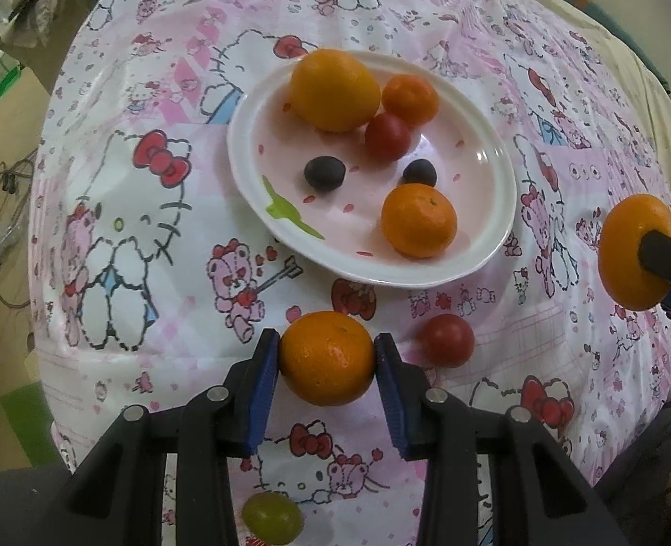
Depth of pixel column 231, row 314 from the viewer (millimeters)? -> 140 mm
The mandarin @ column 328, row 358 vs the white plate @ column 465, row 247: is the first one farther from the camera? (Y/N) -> N
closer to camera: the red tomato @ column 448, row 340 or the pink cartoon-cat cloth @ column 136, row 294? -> The pink cartoon-cat cloth
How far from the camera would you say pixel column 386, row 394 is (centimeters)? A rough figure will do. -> 9 cm
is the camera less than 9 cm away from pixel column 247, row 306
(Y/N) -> N
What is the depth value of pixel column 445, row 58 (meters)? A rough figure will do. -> 0.23 m
